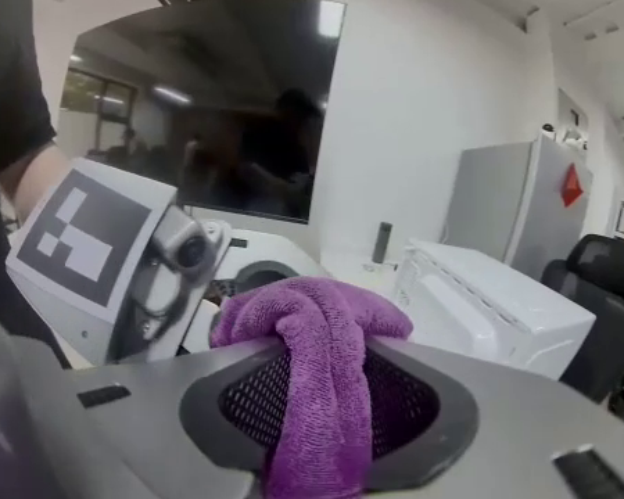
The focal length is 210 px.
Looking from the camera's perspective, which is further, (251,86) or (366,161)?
(366,161)

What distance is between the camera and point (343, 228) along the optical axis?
3.796ft

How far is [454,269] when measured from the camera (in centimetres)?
39.0

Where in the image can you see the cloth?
(321,401)

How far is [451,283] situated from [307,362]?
0.42 meters

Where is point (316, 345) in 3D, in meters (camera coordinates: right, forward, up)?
(0.002, 0.087, -0.041)

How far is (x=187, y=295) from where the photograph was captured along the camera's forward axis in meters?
0.11

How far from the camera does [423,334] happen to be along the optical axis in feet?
1.44

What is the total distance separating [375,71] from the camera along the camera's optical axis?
2.852 ft

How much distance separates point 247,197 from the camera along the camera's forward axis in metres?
0.60

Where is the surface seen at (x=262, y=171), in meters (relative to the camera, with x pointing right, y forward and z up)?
(-0.144, 0.569, 0.222)

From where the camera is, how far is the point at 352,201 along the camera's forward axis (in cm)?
111.0

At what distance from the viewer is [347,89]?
3.002 feet

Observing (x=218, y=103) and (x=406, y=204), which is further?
(x=406, y=204)

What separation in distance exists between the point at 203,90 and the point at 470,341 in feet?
2.86

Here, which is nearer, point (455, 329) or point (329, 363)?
point (329, 363)

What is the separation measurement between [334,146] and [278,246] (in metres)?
1.04

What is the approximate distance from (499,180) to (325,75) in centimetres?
85.7
